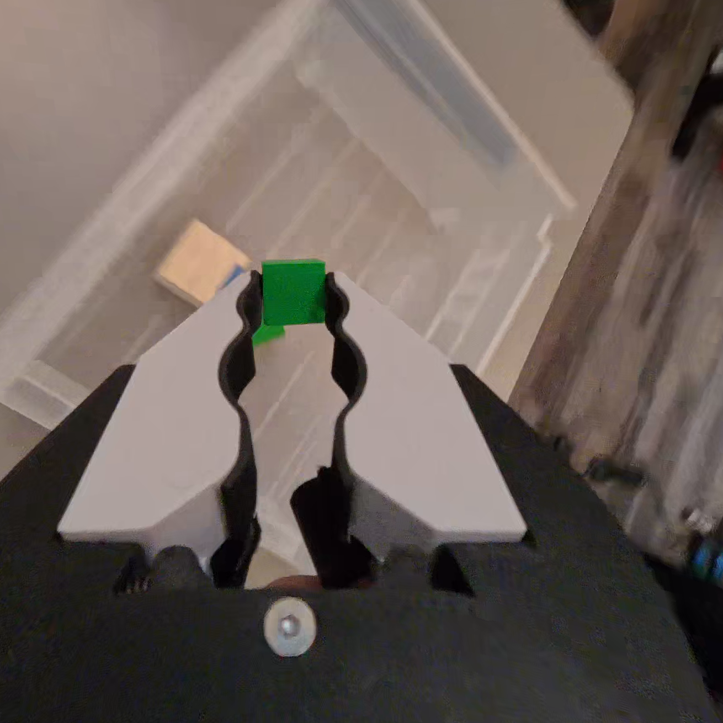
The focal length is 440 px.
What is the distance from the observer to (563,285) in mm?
1653

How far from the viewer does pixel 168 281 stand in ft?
0.77

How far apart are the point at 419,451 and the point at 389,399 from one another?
0.01 meters

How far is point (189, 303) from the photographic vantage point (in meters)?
0.28

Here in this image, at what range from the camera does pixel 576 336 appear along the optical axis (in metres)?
1.71

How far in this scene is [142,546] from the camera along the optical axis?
6.1cm

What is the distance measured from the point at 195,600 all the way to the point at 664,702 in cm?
5.2

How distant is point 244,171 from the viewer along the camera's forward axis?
289mm

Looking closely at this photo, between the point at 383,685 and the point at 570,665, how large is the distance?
0.066 ft

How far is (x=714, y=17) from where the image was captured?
6.638ft

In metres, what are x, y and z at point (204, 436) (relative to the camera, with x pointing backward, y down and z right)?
(-0.076, 0.013, -0.028)

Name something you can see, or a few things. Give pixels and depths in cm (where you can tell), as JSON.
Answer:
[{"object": "clear plastic bin", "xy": [367, 157]}, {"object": "tan cube", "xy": [198, 265], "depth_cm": 24.2}, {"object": "green cube", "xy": [292, 294], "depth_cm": 13.5}]

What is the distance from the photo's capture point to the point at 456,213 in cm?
36.7

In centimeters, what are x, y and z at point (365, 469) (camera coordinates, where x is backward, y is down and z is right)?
(-7.5, 1.7, 0.0)
